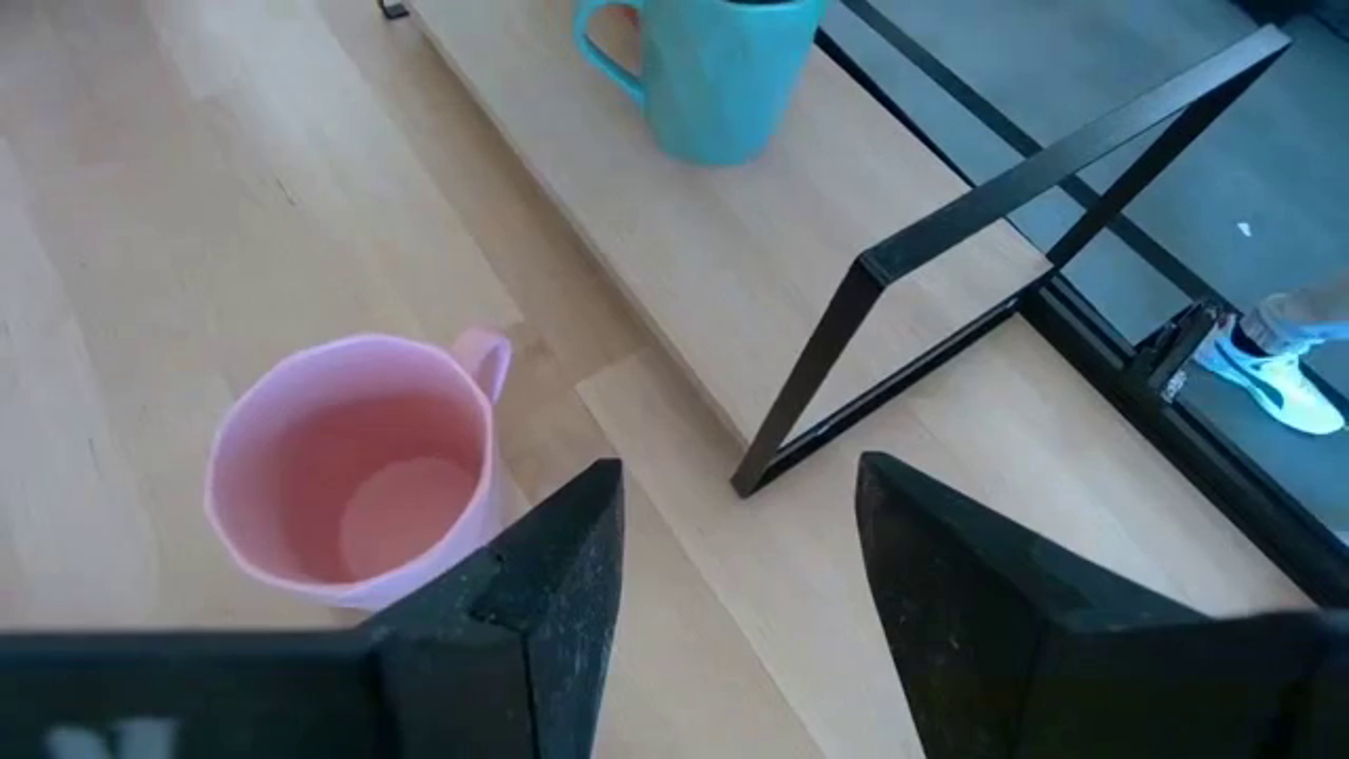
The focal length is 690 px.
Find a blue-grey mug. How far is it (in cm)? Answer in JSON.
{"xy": [724, 49], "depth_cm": 30.3}
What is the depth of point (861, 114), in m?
0.391
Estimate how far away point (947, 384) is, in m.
0.365
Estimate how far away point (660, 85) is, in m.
0.336
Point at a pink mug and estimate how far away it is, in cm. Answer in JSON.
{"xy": [353, 494], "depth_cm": 30.3}
